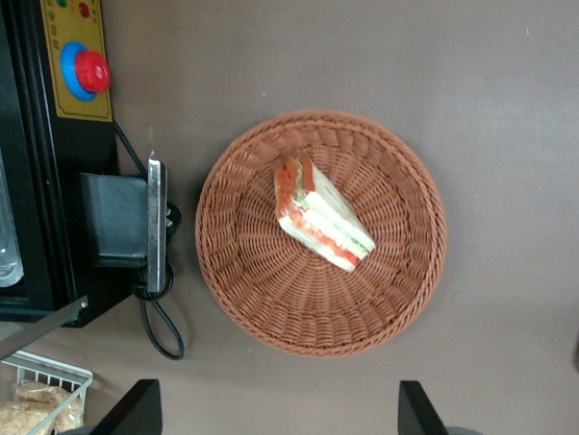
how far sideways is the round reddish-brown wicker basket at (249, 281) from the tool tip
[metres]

Probably 0.070 m left.

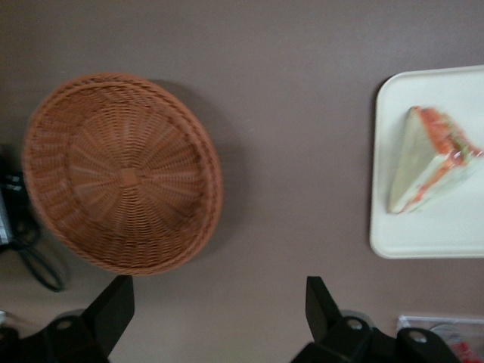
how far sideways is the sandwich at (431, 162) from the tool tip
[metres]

Probably 0.228 m right.

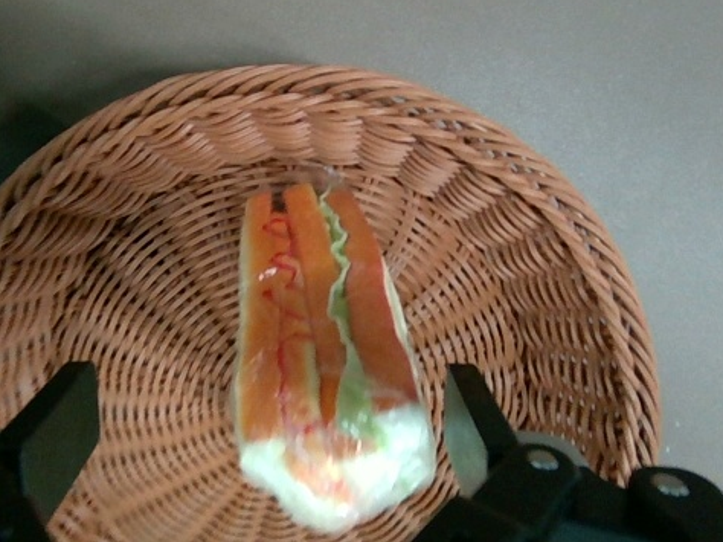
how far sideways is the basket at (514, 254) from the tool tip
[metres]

Probably 0.095 m right.

